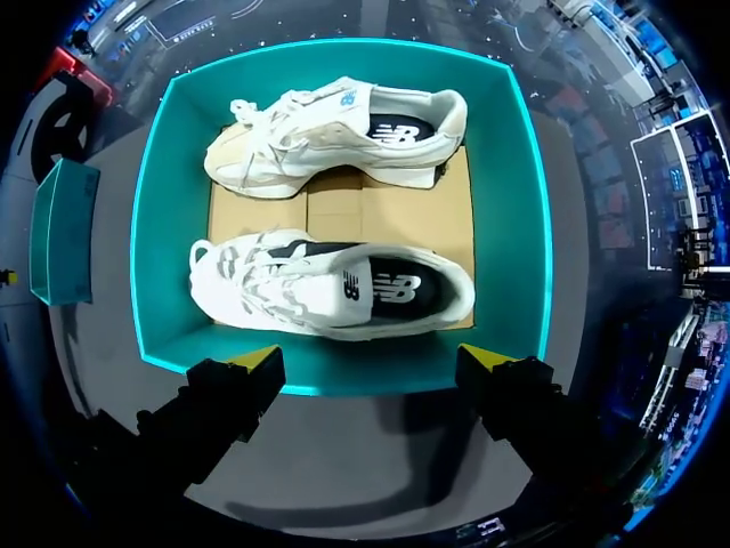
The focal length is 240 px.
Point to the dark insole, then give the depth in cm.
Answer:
(405,289), 24.2 cm

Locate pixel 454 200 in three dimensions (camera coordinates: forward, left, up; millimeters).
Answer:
(292, -109, 81)

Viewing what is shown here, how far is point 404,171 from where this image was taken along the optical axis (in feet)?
0.830

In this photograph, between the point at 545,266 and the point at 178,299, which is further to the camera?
the point at 178,299

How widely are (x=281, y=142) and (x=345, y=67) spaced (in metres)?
0.106

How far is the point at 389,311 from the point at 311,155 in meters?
0.166

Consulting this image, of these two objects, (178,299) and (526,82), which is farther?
(526,82)

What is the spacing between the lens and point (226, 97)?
0.201m

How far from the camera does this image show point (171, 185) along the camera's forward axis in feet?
0.610

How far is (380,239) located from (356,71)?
0.195 m

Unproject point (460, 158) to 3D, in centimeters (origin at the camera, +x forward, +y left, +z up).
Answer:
(29.3, -12.3, 14.3)

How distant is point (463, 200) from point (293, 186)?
212 millimetres

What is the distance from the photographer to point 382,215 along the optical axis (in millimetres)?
285

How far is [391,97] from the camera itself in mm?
205

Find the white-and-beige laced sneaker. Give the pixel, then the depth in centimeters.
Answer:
(331, 137), 17.3 centimeters

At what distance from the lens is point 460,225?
0.292 metres

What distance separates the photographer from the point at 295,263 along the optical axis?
18.8 centimetres

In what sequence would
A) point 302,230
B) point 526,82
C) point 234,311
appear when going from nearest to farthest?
point 234,311
point 302,230
point 526,82

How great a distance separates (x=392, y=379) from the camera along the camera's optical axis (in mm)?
161
